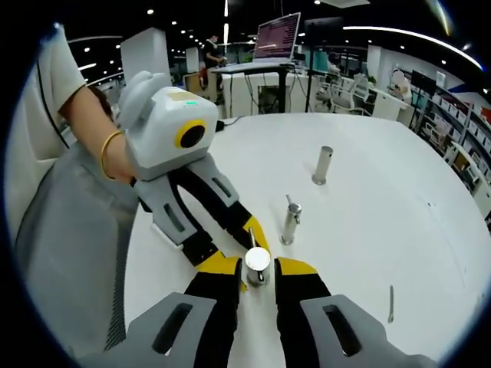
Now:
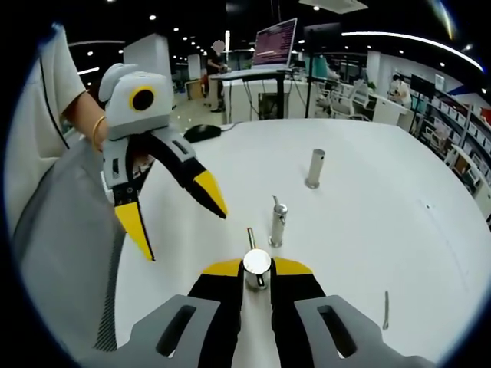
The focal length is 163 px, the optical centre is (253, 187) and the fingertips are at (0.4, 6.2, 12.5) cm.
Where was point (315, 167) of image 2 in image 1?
[322, 164]
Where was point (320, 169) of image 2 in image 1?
[327, 165]
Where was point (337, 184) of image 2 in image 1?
[344, 181]
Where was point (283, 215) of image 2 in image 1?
[298, 214]
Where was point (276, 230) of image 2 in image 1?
[288, 228]
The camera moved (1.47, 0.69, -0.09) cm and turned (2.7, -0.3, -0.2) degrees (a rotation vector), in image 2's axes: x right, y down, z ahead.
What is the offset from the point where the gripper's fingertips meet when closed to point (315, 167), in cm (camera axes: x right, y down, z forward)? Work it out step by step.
In image 1: (322, 164)
Lens distortion: small
Without the rotation = (322, 164) rotated by (-2.7, 0.3, 0.2) degrees = (323, 172)
Parallax in x = 323 - 315 = 8 px, too small to triangulate
Depth by eye ≈ 23.7 cm
Right of the camera ≈ 9.5 cm
Down from the camera ≈ -3.1 cm
Offset = (right, down, depth) - fingertips = (9.5, -3.1, 23.7) - (0.4, 6.2, 12.5) = (9.1, -9.3, 11.2) cm
Would the fingertips close on that exact spot? no
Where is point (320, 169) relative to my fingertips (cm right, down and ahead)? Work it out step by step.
In image 1: (327, 165)
Lens distortion: small
Without the rotation = (327, 165) rotated by (-2.7, 0.3, 0.2) degrees = (328, 173)
Parallax in x = 328 - 320 = 8 px, too small to triangulate
Depth by eye ≈ 23.8 cm
Right of the camera ≈ 10.4 cm
Down from the camera ≈ -2.9 cm
Offset = (right, down, depth) - fingertips = (10.4, -2.9, 23.8) - (0.4, 6.2, 12.5) = (10.0, -9.1, 11.3) cm
Would the fingertips close on that exact spot? no
